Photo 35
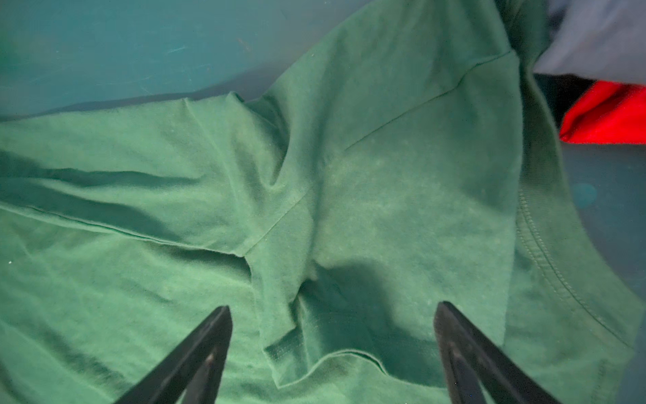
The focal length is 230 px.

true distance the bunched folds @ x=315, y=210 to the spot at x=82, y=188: 22 cm
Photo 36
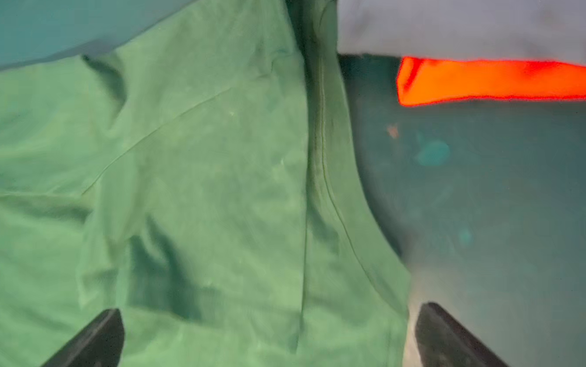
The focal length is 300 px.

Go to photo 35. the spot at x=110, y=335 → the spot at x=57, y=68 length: 24 cm
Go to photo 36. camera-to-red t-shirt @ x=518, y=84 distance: 16 cm
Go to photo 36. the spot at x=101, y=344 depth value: 8 cm
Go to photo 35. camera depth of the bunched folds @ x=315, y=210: 17 cm
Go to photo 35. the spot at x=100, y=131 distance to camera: 20 cm
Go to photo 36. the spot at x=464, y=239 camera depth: 21 cm
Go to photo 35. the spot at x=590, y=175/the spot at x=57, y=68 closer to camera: The spot at x=590, y=175
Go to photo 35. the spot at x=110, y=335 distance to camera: 24 cm
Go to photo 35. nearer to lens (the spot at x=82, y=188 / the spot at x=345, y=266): The spot at x=345, y=266
